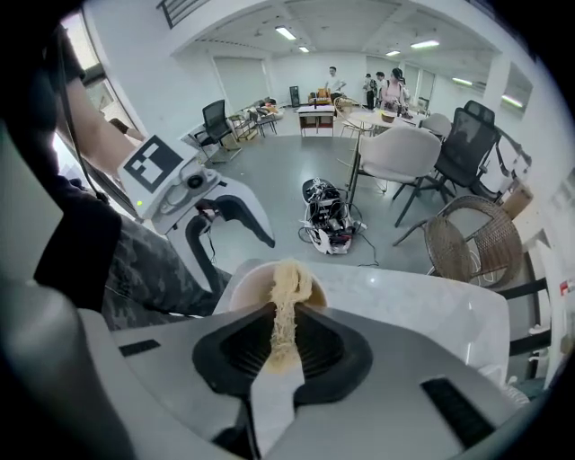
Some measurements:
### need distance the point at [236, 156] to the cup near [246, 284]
2513 millimeters.

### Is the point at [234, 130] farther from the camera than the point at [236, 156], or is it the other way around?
The point at [234, 130].

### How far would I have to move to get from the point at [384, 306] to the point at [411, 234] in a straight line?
1149 millimeters.

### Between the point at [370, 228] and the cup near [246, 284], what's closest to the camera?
The cup near [246, 284].

